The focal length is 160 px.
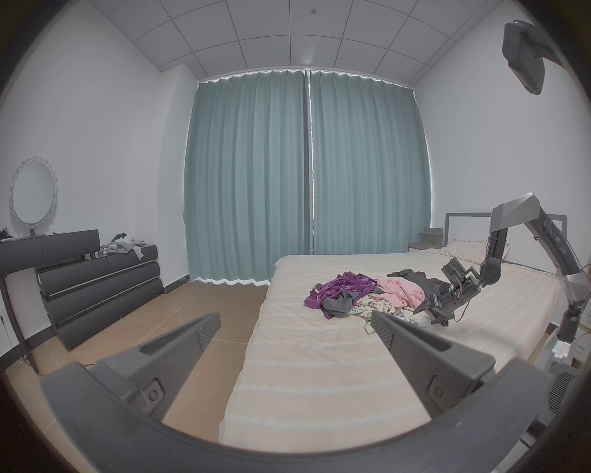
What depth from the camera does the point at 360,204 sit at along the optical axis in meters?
1.795

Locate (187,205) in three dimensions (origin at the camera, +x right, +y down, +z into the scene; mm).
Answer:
(-1362, -389, 1771)

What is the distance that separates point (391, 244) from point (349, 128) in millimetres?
1556

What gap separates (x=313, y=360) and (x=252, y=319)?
38.69 inches

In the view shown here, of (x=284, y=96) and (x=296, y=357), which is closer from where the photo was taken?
(x=296, y=357)

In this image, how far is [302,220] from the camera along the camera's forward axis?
1.795 m

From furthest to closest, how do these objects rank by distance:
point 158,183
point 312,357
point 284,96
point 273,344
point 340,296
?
point 284,96
point 158,183
point 340,296
point 273,344
point 312,357

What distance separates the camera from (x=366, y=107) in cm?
166.0

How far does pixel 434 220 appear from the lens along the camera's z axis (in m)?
1.749

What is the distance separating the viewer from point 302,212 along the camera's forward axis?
1.784 meters

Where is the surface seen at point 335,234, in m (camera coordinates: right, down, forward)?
(0.480, -0.021, 1.830)

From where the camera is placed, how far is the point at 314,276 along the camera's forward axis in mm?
947

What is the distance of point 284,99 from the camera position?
5.384 ft

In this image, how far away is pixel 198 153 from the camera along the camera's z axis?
170.8 cm

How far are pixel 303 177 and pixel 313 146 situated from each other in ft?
1.330

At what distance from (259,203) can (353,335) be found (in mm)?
1652

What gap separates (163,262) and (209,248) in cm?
57.0

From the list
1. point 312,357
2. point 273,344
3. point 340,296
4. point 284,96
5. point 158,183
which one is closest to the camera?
point 312,357

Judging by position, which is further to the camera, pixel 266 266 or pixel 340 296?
pixel 266 266

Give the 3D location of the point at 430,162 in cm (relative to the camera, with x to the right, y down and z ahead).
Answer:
(191.2, -104.9, 169.1)

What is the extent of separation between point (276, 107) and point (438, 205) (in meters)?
2.460

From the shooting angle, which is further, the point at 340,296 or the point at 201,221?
the point at 201,221

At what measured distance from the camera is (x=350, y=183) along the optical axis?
1770 mm
